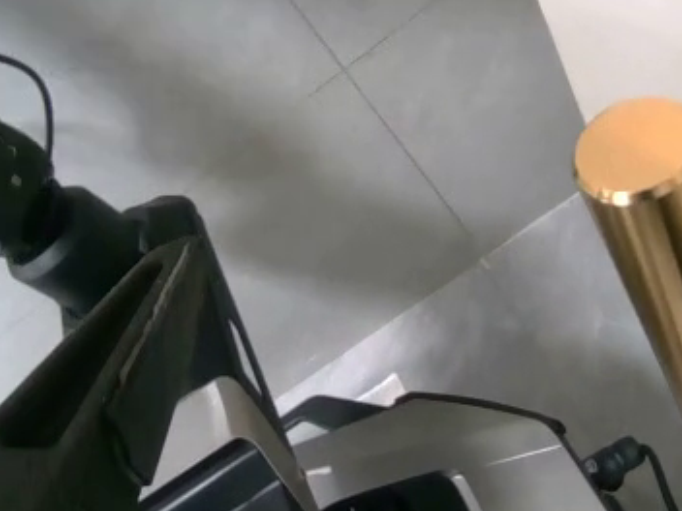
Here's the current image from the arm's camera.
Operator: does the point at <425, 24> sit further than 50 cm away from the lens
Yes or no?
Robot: Yes
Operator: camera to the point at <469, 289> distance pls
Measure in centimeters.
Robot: 87.9 cm
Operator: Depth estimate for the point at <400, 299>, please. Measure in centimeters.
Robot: 90.0 cm
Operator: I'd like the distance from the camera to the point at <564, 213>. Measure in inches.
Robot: 33.3 in
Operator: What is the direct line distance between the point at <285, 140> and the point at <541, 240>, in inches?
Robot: 15.1 in
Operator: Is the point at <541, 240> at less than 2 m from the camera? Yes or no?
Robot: Yes
